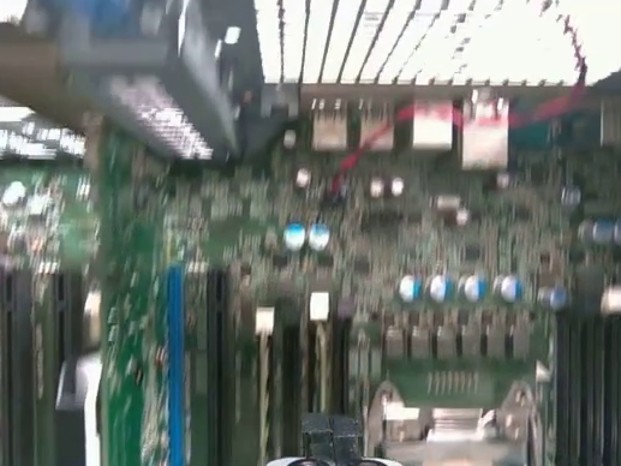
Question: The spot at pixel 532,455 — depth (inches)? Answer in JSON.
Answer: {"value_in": 7.7}

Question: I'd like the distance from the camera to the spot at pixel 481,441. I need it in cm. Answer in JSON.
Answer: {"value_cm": 19.1}

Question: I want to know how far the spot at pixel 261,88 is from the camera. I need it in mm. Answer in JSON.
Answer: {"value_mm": 164}

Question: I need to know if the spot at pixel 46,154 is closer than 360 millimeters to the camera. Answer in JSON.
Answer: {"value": true}

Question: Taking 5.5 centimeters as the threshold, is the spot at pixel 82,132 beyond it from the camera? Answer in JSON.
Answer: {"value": true}

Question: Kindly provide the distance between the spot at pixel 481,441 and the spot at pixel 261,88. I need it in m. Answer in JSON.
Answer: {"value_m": 0.162}

